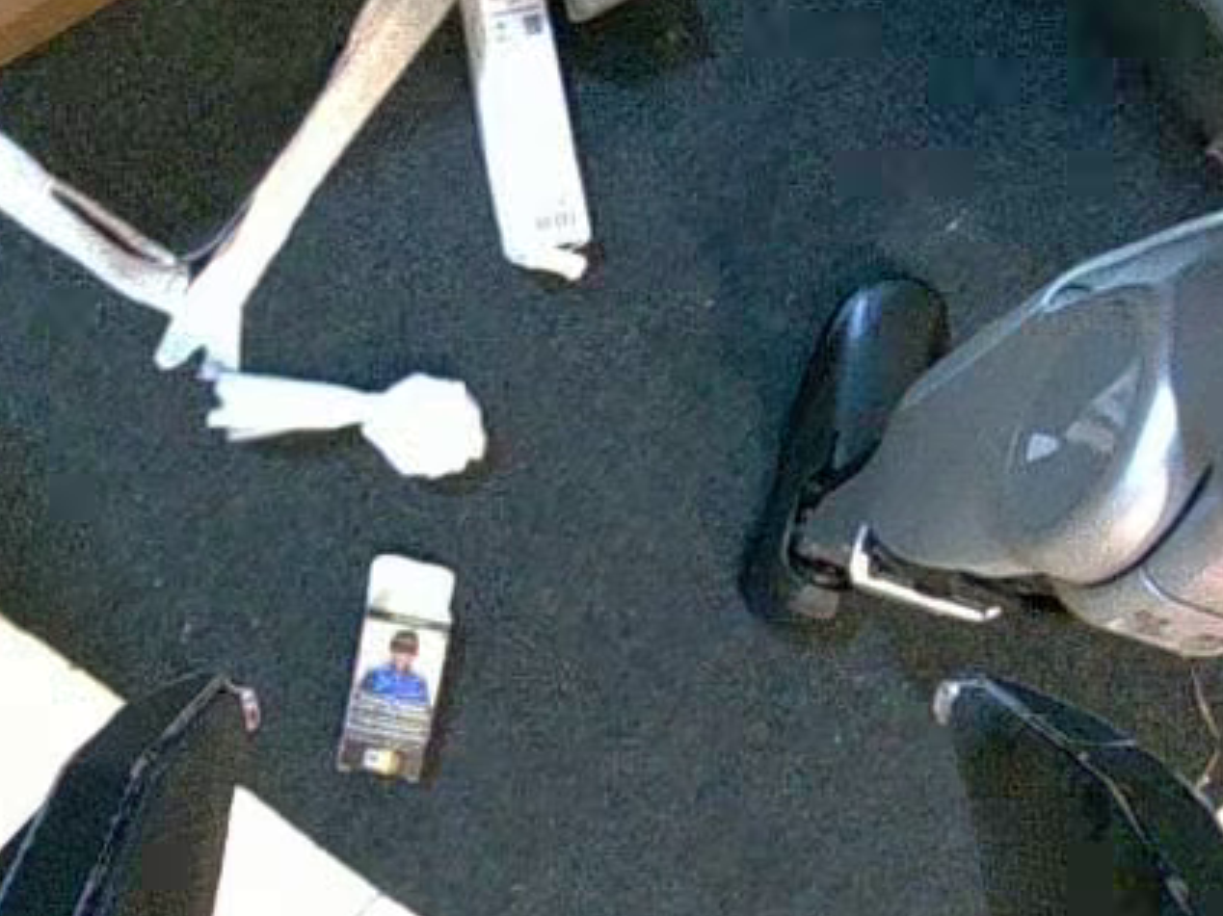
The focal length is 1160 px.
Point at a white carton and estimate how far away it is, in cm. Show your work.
Position in the image: (527, 73)
Edges: (477, 136), (571, 119)
Span in the image = √((571 − 477)² + (136 − 119)²) = 96 px
True span ≈ 4.7 cm
Distance from the camera = focal length × true span / span in the image = 1160 × 4.7 / 96 = 56.8 cm
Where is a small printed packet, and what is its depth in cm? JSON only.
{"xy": [400, 668], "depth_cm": 63.3}
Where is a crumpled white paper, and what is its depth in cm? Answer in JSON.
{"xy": [423, 417], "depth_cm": 59.6}
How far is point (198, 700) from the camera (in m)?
0.106
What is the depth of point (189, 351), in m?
0.611
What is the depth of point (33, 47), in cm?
56.5
